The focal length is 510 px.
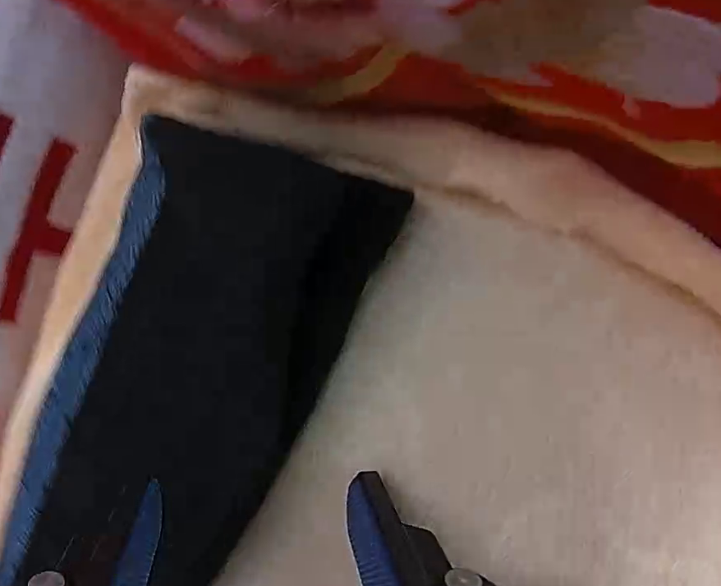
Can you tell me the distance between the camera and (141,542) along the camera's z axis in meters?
0.087

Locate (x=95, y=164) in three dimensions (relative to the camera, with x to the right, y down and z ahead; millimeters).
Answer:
(-137, -74, 240)

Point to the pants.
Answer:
(214,326)

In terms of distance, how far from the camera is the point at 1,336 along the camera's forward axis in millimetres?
241

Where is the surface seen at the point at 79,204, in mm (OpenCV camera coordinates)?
(-149, -53, 243)

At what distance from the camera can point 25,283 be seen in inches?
9.48

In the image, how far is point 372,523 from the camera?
0.322ft

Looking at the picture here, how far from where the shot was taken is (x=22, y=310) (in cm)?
24.5

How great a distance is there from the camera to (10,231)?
0.733ft

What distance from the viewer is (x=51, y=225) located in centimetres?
23.7

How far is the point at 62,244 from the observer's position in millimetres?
246
